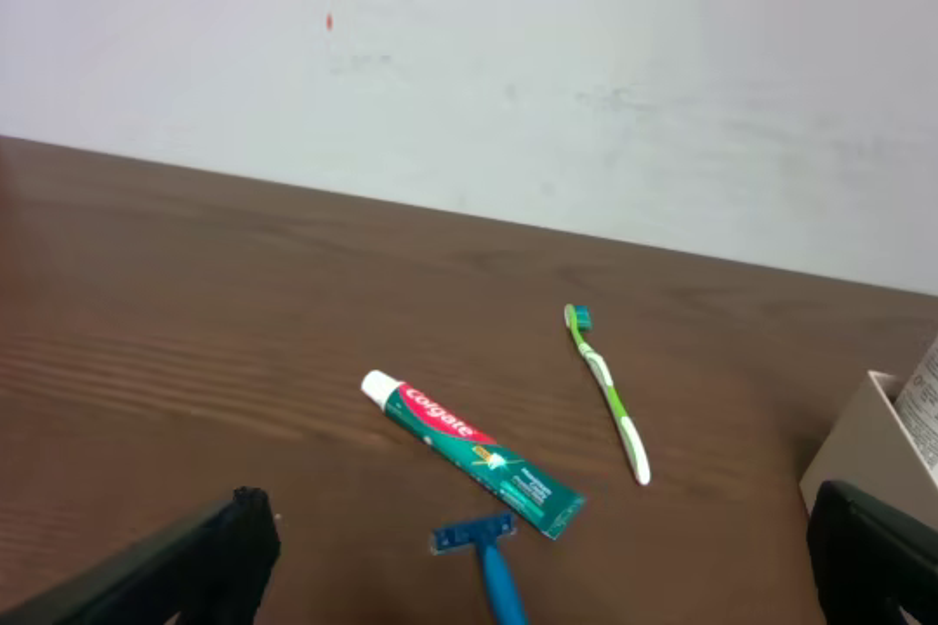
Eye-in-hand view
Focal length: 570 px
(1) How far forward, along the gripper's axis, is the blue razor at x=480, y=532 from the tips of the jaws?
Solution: about 13.3 cm
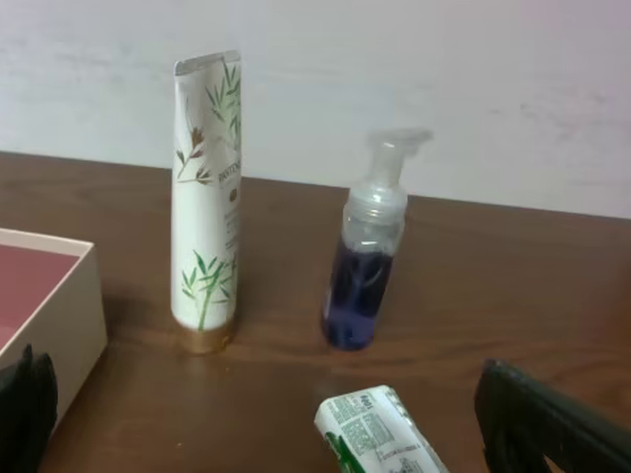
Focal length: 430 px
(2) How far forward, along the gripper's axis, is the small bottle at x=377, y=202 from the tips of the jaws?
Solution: about 20.5 cm
